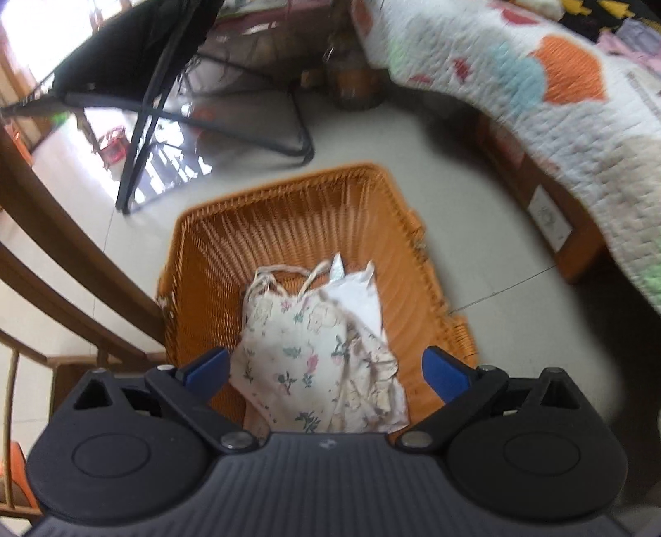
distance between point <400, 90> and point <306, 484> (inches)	42
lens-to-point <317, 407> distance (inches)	13
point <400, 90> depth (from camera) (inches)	33
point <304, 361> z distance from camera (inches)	15
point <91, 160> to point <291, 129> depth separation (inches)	10
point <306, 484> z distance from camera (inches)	2
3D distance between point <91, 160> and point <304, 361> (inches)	58
